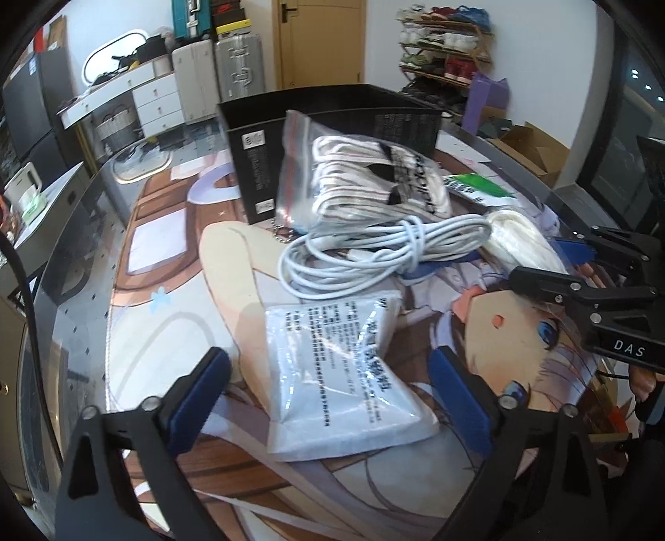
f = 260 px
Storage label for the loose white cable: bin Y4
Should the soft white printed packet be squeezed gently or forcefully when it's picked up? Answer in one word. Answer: Gently
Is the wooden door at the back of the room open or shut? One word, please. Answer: Shut
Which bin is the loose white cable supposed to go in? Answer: The loose white cable should go in bin Y4.
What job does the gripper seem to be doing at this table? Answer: Picking up or sorting tabletop items
For this image, determine the depth of the anime-print mat at (166, 291). (Unit: centimeters) No need to be exact. Answer: 14
